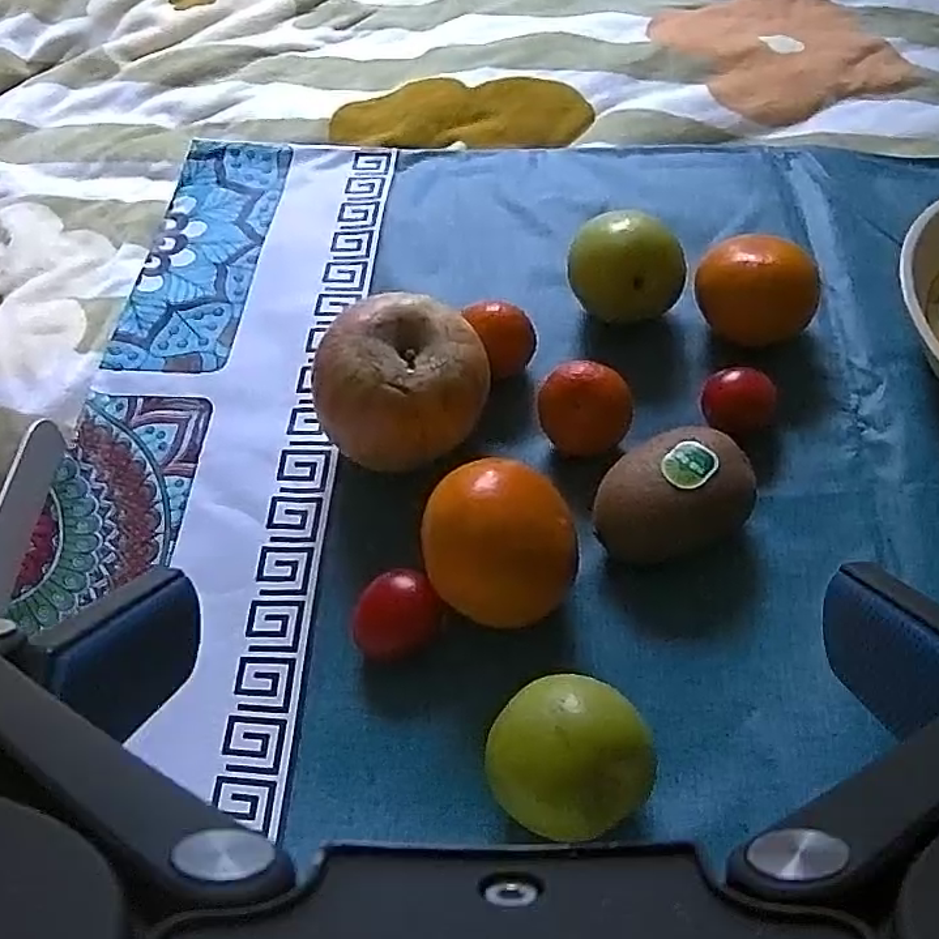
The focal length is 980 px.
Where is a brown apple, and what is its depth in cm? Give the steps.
Pixel: (401, 380)
Endpoints: (320, 421), (480, 341)
Size in pixels = sqrt((480 - 320)^2 + (421 - 341)^2) = 179 px
Actual size ≈ 7.0 cm
Distance = focal length * actual size / size in pixels = 980 * 7.0 / 179 = 38.3 cm
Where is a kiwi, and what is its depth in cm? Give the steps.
Pixel: (675, 495)
Endpoints: (596, 532), (748, 460)
Size in pixels = sqrt((748 - 596)^2 + (532 - 460)^2) = 168 px
Actual size ≈ 6.4 cm
Distance = focal length * actual size / size in pixels = 980 * 6.4 / 168 = 37.3 cm
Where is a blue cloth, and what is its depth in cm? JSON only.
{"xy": [790, 626], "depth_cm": 34.7}
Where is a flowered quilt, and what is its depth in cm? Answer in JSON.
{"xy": [398, 38], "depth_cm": 105.8}
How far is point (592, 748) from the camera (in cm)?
27.4
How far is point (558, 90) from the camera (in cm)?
94.5
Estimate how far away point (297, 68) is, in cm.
102.6
